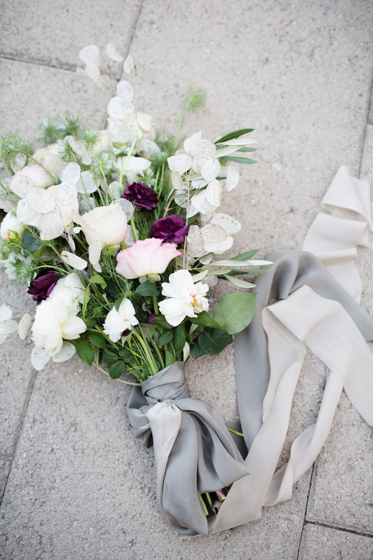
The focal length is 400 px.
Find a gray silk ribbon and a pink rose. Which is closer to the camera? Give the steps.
Gray silk ribbon: pixel (184, 447), depth ≈ 52.2 cm
Pink rose: pixel (145, 258), depth ≈ 44.1 cm
Comparison: 44.1 < 52.2
Closer to the camera: pink rose
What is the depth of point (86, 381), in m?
0.619
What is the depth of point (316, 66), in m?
0.715
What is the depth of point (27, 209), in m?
0.443
